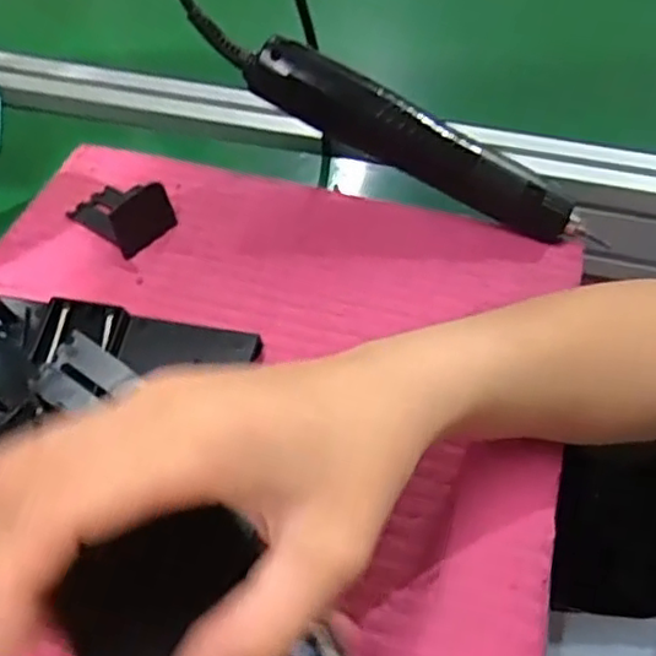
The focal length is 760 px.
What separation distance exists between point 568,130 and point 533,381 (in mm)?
1203

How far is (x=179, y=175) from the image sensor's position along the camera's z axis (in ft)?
1.549

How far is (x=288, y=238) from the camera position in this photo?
0.438 meters

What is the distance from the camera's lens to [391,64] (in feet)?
4.344

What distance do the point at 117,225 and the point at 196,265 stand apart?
4.8 centimetres

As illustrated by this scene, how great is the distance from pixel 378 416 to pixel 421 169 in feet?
0.793

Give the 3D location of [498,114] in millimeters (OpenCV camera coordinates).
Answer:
(302, -379, 1343)

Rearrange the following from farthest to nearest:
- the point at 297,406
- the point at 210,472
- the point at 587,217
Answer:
the point at 587,217
the point at 297,406
the point at 210,472

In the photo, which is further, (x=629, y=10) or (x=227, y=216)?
(x=629, y=10)

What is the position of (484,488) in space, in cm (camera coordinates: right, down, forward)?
(7.0, 7.2, 34.1)

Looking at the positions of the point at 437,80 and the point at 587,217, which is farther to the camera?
the point at 437,80

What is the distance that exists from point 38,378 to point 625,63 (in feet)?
3.782

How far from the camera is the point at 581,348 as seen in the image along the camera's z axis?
0.312 metres

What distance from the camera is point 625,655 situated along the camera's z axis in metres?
0.503

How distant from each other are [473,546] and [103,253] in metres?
0.255

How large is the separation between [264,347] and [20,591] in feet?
0.724

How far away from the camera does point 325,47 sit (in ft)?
4.279

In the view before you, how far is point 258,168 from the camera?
516 millimetres

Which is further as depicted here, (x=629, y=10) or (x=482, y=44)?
(x=482, y=44)

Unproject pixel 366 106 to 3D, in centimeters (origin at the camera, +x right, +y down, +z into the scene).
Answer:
(2.1, -12.3, 42.0)

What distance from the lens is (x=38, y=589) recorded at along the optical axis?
0.174 meters

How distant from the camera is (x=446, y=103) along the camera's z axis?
4.502 feet

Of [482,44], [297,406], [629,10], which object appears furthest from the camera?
[482,44]
